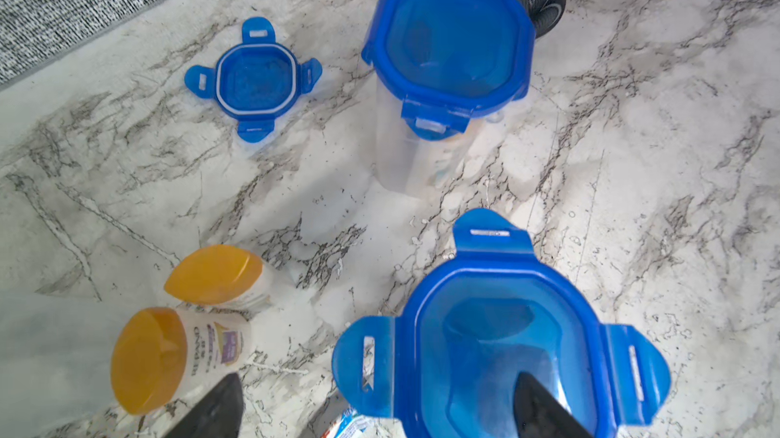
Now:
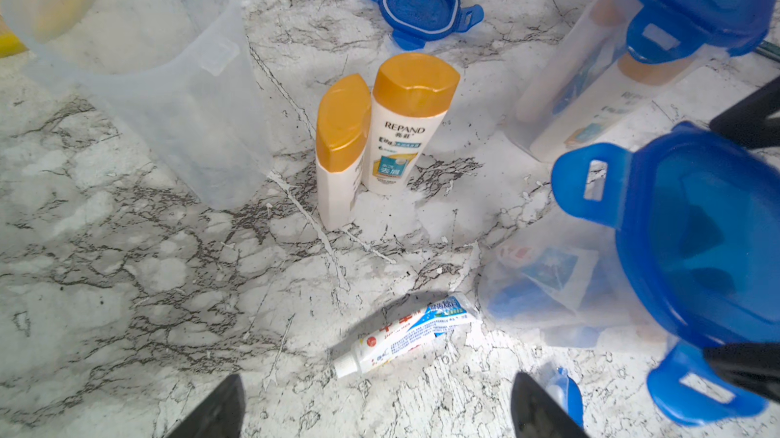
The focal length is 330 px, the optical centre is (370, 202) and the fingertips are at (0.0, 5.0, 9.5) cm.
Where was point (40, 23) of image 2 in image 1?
out of view
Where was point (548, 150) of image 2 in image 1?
[420, 190]
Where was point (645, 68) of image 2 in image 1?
[441, 140]
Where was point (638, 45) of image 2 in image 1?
[420, 133]
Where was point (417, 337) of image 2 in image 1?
out of view
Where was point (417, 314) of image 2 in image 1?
[334, 426]
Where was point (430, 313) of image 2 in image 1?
[346, 418]
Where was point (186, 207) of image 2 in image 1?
[89, 413]
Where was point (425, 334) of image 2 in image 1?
[351, 436]
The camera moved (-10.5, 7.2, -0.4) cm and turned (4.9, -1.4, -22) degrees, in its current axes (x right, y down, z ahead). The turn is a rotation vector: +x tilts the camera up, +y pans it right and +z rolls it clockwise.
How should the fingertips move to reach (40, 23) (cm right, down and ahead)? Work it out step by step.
Match in image 1: out of view, so can't triangulate
Depth ≈ 12.4 cm
Right of the camera ≈ -12.4 cm
Down from the camera ≈ -6.3 cm
Offset = (right, down, depth) - fingertips = (-12.4, -6.3, 12.4) - (0.0, 5.0, 9.5) = (-12.4, -11.3, 2.9) cm
Between the fingers? no
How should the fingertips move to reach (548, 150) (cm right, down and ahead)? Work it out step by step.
Match in image 1: (420, 190)
Lens distortion: small
With the camera's turn undone = (420, 190) rotated by (-4.9, 1.4, 22) degrees = (424, 239)
Parallax in x = 424 - 548 = -124 px
Pixels from centre = 424 - 370 = 54 px
Depth = (focal length · move right - pixels from centre · move ahead) / parallax = (330 · (-10.5) - 54 · (-0.4)) / (-124) = (-3465 - (-21.6)) / (-124) = -3443.4 / (-124) = 27.8 cm
Right of the camera ≈ 15.0 cm
Down from the camera ≈ -4.1 cm
Offset = (right, down, depth) - fingertips = (15.0, -4.1, 27.8) - (0.0, 5.0, 9.5) = (15.0, -9.1, 18.3) cm
Between the fingers? no
